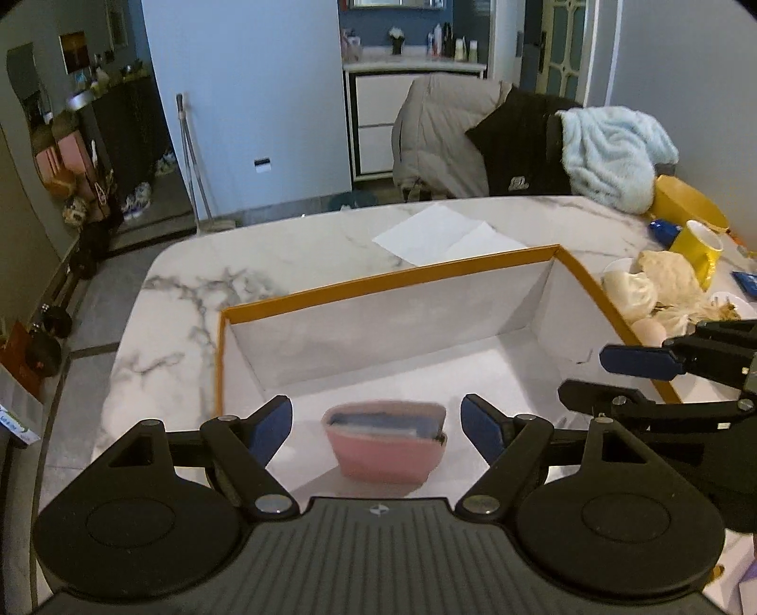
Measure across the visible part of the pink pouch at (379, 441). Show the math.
Physical size: about 7.3 cm
Edge pixels: (328, 439), (446, 444)
Size in the image = sqrt((446 - 328)^2 + (444 - 439)^2) = 118 px
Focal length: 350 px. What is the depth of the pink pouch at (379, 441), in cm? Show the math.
Distance from the camera = focal length * physical size / size in the image = 350 * 7.3 / 118 = 21.7 cm
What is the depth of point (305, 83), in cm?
140.5
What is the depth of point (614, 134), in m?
0.54
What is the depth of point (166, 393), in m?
0.33
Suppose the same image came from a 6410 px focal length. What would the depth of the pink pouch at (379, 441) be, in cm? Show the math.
Distance from the camera = focal length * physical size / size in the image = 6410 * 7.3 / 118 = 396.6 cm
